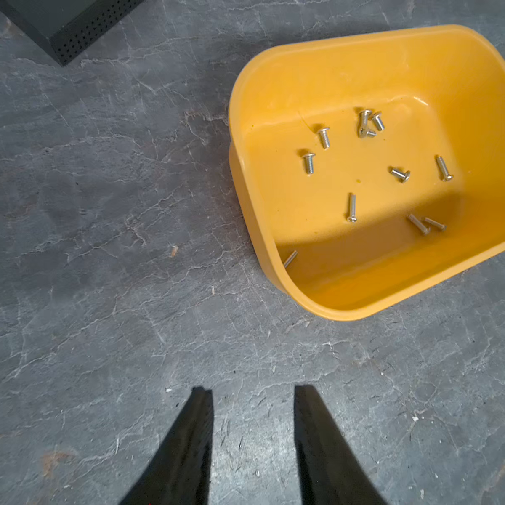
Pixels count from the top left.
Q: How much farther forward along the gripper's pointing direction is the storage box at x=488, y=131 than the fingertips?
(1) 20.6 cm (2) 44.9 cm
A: (1) 20.6 cm
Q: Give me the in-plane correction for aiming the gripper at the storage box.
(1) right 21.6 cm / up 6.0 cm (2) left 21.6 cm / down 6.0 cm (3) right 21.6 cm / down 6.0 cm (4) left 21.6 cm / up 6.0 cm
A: (1) right 21.6 cm / up 6.0 cm
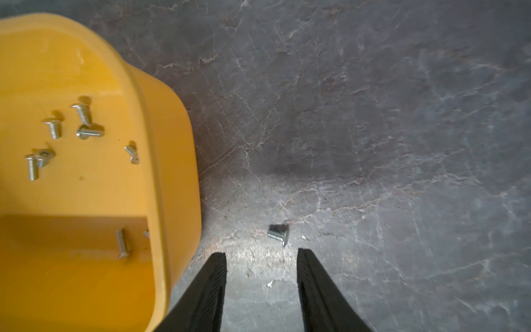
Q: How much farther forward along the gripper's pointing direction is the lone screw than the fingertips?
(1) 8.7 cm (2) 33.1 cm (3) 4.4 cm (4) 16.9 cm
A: (3) 4.4 cm
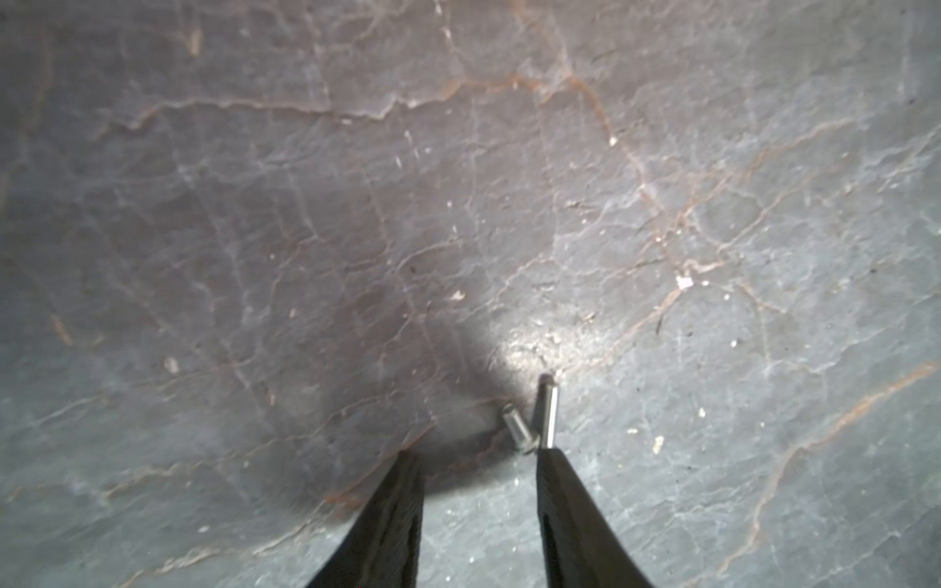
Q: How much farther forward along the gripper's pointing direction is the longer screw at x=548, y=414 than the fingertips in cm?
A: 1.2 cm
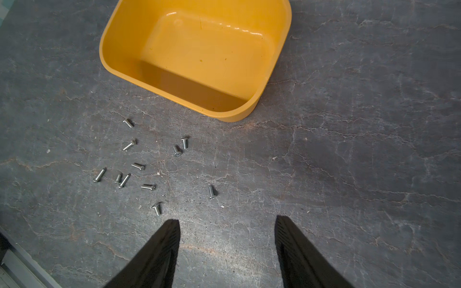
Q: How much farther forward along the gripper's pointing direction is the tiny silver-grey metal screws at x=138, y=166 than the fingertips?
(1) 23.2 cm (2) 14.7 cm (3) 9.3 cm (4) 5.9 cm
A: (2) 14.7 cm
